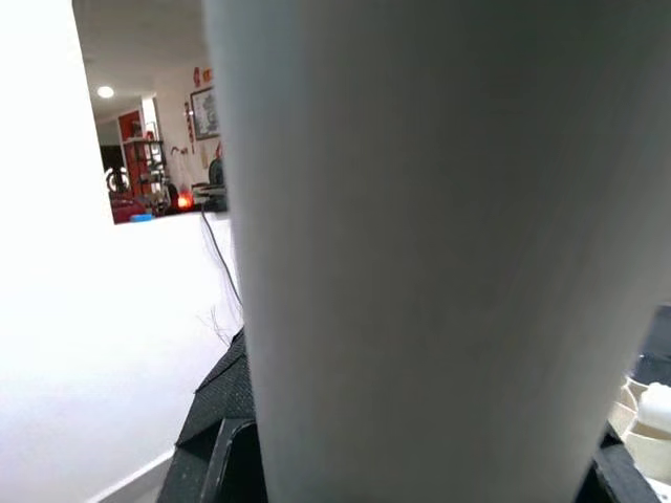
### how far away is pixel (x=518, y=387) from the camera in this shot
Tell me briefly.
About 5.4 cm from the camera.

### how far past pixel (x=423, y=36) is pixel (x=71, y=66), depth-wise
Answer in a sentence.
Depth difference is 98.8 cm.

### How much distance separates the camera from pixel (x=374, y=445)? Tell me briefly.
Roughly 5.8 cm.

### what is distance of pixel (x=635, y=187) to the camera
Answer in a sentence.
That's 4.9 cm.

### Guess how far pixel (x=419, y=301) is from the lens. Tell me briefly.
5.2 cm, roughly.

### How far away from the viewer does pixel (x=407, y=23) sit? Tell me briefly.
Approximately 4.4 cm.

